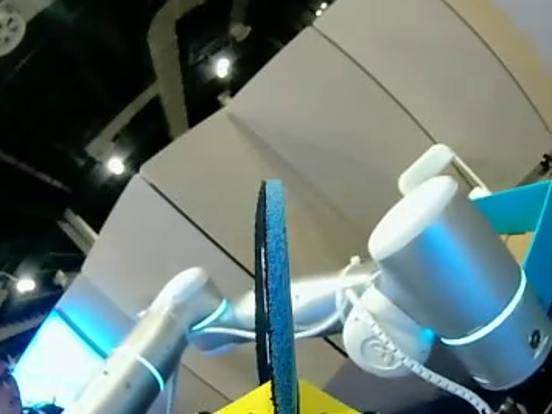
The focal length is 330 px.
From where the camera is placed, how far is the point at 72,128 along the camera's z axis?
14.459 feet

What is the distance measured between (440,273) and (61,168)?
19.497ft

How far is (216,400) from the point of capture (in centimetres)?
183.3

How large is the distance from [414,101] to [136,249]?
192.9 cm

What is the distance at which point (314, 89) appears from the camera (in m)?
1.995

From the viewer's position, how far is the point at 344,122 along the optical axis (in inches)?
79.03

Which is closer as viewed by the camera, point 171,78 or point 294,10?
point 294,10

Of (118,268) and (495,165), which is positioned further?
(495,165)

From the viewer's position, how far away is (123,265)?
5.706 ft

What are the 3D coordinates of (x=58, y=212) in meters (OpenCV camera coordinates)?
(-4.061, -0.068, 5.170)

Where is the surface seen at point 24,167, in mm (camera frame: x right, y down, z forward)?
(-3936, -814, 4025)

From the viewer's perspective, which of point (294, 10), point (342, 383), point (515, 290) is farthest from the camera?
point (294, 10)

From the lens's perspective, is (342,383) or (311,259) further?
(311,259)

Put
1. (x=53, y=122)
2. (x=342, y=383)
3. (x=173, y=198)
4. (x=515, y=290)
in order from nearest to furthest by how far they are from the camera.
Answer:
(x=515, y=290) → (x=342, y=383) → (x=173, y=198) → (x=53, y=122)

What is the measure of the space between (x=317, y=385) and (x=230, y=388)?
1.858 ft

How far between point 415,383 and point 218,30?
5.657m

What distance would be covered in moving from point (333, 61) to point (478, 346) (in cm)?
206.7

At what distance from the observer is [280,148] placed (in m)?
2.045

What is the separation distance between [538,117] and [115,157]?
5971mm

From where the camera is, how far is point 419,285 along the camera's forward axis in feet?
0.725

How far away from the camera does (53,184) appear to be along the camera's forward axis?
15.815ft

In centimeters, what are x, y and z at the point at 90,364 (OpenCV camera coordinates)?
(-111.2, 87.6, 154.3)

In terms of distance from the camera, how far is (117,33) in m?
3.681
